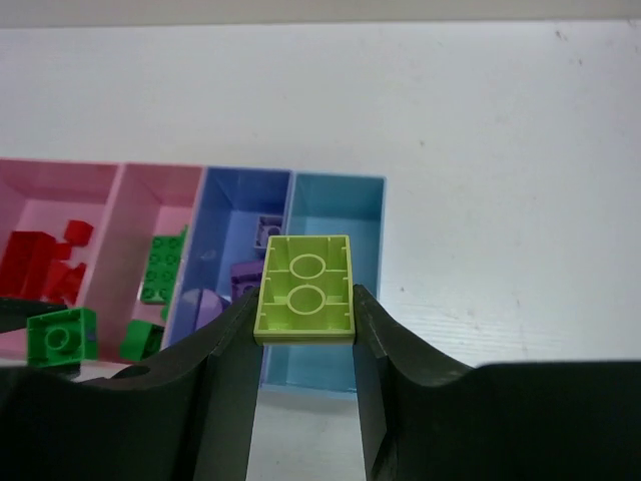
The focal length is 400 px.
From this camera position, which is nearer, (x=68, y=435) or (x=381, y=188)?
(x=68, y=435)

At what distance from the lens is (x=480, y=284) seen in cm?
34.7

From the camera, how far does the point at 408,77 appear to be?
1.423 feet

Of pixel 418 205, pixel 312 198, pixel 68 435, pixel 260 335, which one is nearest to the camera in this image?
pixel 68 435

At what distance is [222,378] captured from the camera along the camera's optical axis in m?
0.085

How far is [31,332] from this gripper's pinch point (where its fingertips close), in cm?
18.4

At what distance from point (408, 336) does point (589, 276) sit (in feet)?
1.070

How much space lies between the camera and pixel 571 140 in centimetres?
39.0

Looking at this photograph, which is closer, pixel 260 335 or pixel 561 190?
pixel 260 335

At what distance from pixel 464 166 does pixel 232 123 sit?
247 millimetres

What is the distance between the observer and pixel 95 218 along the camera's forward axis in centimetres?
39.7

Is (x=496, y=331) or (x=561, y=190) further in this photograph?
(x=561, y=190)

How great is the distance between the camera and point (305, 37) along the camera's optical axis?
467 mm

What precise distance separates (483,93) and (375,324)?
39.7 cm

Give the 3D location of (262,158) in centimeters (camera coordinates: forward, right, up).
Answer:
(41.2, -6.2, 8.8)

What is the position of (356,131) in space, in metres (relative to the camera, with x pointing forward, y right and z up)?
(0.414, 0.035, 0.117)

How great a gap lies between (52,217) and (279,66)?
294 millimetres

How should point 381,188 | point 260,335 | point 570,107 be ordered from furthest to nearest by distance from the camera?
point 570,107
point 381,188
point 260,335

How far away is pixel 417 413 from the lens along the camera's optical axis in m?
0.047

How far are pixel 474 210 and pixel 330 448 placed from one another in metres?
0.244

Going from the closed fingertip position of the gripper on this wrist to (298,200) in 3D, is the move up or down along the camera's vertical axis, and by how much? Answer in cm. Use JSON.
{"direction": "up", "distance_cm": 5.4}

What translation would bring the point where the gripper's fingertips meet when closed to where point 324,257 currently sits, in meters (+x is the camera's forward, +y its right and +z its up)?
(0.005, 0.006, 0.014)

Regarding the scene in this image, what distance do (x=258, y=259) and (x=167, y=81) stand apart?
25.6 centimetres

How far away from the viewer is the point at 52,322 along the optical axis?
23.5 cm

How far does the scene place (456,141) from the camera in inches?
15.76

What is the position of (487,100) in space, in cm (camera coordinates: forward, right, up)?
(41.5, 17.4, 15.1)

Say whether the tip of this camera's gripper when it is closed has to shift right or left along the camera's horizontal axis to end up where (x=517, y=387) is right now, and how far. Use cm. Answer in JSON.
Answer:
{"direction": "right", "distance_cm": 2.1}
